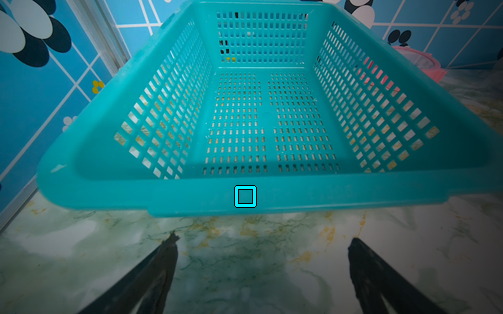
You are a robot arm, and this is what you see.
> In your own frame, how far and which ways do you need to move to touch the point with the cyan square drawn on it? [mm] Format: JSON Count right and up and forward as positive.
{"right_mm": -7, "up_mm": 31, "forward_mm": 3}
